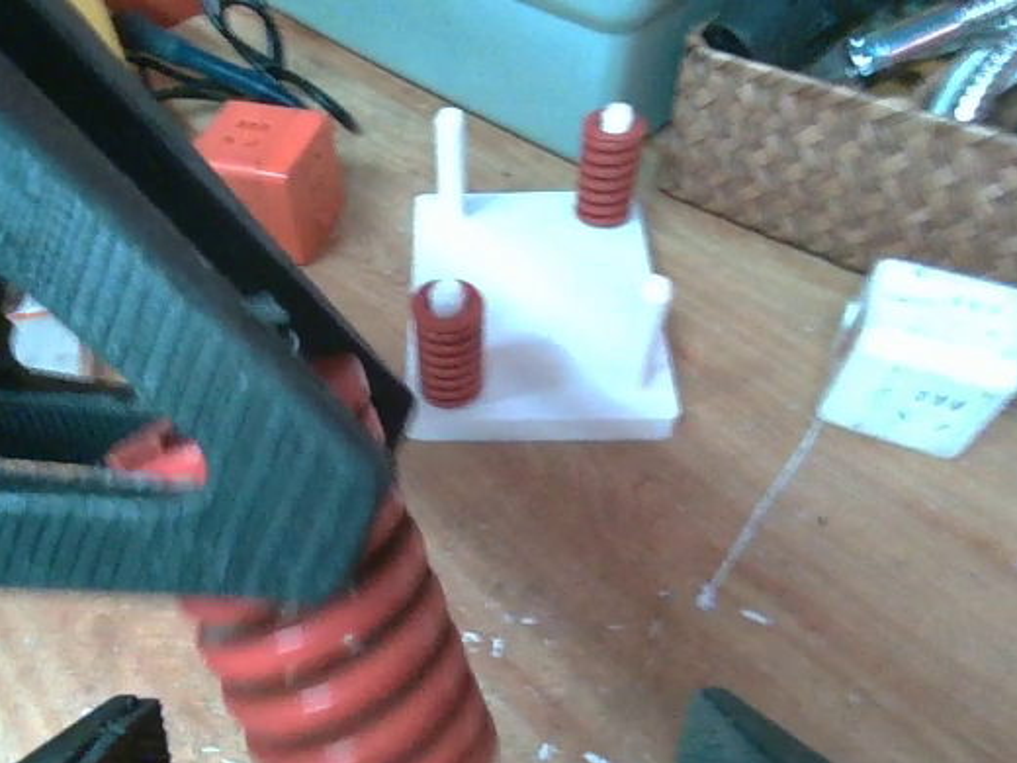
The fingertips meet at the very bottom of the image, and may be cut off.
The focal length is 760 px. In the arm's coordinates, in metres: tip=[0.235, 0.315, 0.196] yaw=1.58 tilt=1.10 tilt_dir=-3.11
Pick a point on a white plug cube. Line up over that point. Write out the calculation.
White plug cube: at (933, 362)
Where the gripper would land: (423, 727)
Offset right in the image ~ 0.190 m
Offset up in the image ~ 0.174 m
Image right, in the arm's axes = (cos(yaw), sin(yaw)) = (cos(1.58), sin(1.58)) = (-0.009, 1.000)
Image up, in the arm's axes = (-sin(yaw), cos(yaw)) = (-1.000, -0.009)
Move = offset right * image right + offset up * image up = 0.190 * (-0.009, 1.000) + 0.174 * (-1.000, -0.009) = (-0.176, 0.188) m
Target = tip + move = (0.235, 0.315) + (-0.176, 0.188) = (0.059, 0.503) m
Length of the move = sqrt((-0.176)**2 + 0.188**2) = 0.258 m
Lined up before moving (within 0.02 m)? 0.258 >= 0.02, so no
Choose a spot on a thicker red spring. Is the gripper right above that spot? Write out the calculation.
Thicker red spring: at (611, 155)
Where the gripper would land: (423, 727)
Offset right in the image ~ 0.084 m
Offset up in the image ~ 0.309 m
Image right, in the arm's axes = (cos(yaw), sin(yaw)) = (cos(1.58), sin(1.58)) = (-0.009, 1.000)
Image up, in the arm's axes = (-sin(yaw), cos(yaw)) = (-1.000, -0.009)
Move = offset right * image right + offset up * image up = 0.084 * (-0.009, 1.000) + 0.309 * (-1.000, -0.009) = (-0.310, 0.081) m
Target = tip + move = (0.235, 0.315) + (-0.310, 0.081) = (-0.075, 0.396) m
Length of the move = sqrt((-0.310)**2 + 0.081**2) = 0.320 m
Lined up (within 0.02 m)? 0.320 >= 0.02, so no
